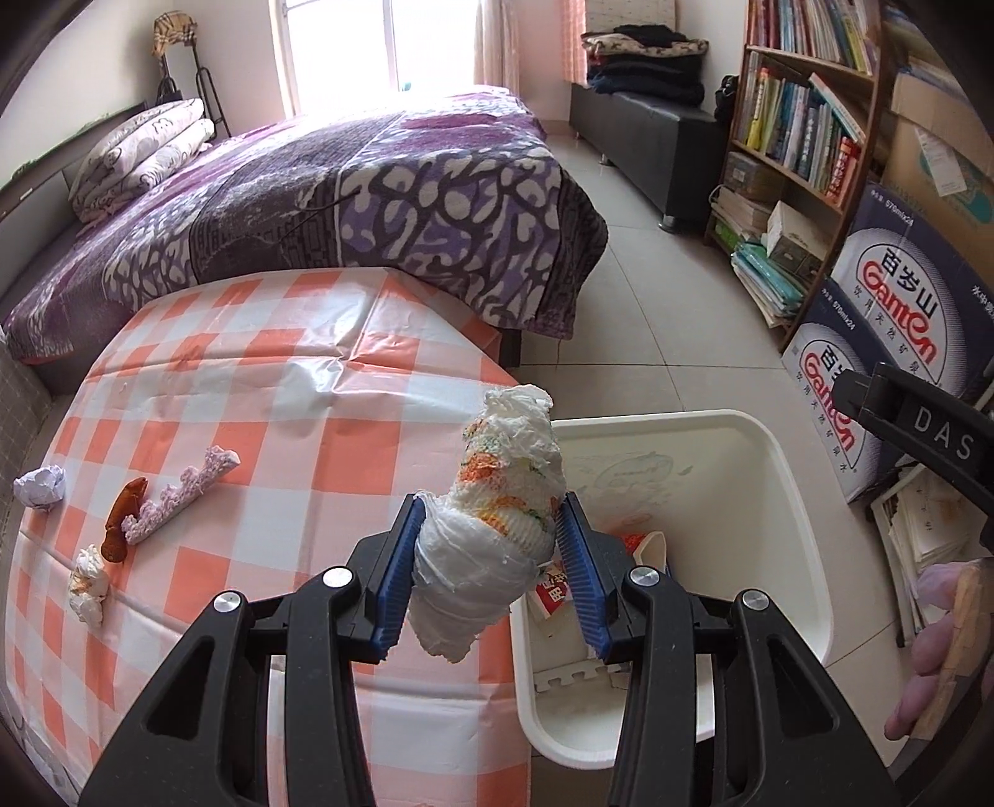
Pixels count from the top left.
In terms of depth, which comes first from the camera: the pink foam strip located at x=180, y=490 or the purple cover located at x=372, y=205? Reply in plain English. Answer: The pink foam strip, it seems.
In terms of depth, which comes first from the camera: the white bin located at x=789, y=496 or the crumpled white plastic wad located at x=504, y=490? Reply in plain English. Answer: The crumpled white plastic wad, it seems.
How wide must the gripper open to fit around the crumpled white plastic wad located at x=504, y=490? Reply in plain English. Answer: 36 millimetres or so.
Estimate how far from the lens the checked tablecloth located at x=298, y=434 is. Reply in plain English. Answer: About 256 millimetres.
